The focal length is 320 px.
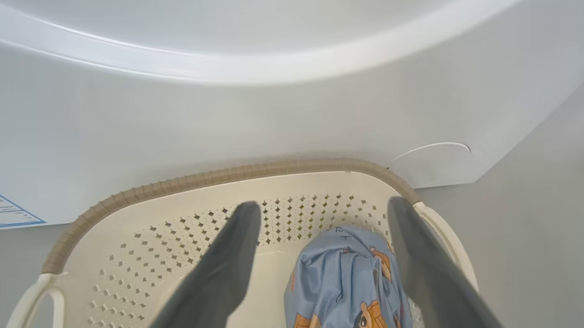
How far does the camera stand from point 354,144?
301 mm

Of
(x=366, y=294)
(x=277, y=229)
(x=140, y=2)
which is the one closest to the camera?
(x=140, y=2)

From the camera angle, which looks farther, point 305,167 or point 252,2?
point 305,167

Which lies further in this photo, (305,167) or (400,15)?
(305,167)

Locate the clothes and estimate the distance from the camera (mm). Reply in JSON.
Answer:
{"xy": [343, 311], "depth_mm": 251}

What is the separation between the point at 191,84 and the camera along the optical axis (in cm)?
21.6

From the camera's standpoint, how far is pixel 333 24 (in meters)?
0.202

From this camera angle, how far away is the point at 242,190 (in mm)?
300

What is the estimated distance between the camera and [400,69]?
220 millimetres

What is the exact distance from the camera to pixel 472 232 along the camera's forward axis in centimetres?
38.4

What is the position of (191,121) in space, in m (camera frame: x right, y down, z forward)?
(-0.073, -0.031, 0.245)

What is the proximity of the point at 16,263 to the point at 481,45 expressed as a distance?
0.498 m

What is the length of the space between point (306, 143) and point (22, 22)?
0.199 meters

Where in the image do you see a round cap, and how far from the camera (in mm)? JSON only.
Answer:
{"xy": [432, 160], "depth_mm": 353}

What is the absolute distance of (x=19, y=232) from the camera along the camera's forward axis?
393mm

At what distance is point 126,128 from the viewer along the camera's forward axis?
243 mm

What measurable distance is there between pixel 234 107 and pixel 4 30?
129 mm

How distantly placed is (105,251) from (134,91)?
147 millimetres

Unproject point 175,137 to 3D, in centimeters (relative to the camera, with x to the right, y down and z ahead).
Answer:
(-8.9, -2.1, 25.9)
